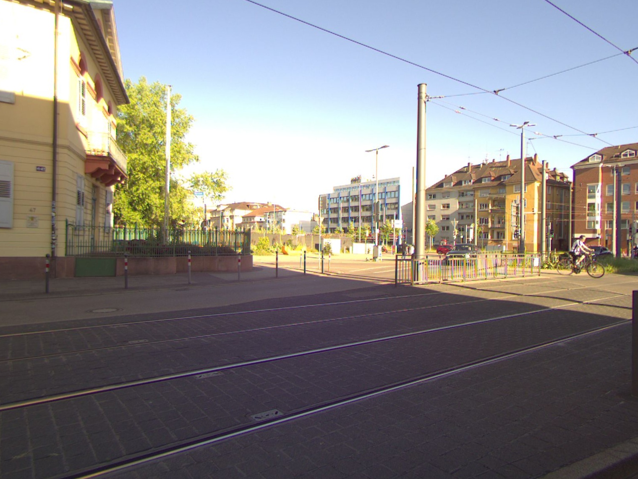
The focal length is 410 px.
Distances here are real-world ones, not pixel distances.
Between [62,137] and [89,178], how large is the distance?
395 cm

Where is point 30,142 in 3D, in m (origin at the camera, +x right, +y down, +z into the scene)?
(-9.36, -3.03, 12.96)

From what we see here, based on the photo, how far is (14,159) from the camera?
12755 mm

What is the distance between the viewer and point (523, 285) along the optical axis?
1356 cm

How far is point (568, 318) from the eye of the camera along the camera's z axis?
7798mm

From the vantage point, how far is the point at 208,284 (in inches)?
507

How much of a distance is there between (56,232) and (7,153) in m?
2.72

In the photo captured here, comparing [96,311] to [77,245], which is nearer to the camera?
[96,311]

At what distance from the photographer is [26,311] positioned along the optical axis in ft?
25.4

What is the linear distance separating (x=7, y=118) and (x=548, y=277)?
19.8 metres

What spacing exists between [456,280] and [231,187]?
50.5 meters

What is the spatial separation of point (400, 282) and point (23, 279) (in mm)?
11411

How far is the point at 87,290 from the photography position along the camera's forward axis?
35.6 ft

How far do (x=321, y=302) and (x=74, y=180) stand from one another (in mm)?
11298

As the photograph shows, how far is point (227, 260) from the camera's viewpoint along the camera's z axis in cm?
1766

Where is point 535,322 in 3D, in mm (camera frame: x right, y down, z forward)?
(3726, 1375, 7335)

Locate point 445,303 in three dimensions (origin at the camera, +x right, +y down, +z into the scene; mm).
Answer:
(2766, 1362, 9236)

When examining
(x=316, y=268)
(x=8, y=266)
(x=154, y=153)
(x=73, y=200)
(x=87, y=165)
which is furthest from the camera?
(x=154, y=153)

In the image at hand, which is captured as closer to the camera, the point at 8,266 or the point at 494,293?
the point at 494,293

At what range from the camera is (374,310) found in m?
8.27

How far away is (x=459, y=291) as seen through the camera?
11558 millimetres

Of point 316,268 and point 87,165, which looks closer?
point 87,165

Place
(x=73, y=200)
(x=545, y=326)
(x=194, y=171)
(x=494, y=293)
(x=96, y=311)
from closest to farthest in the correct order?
(x=545, y=326)
(x=96, y=311)
(x=494, y=293)
(x=73, y=200)
(x=194, y=171)
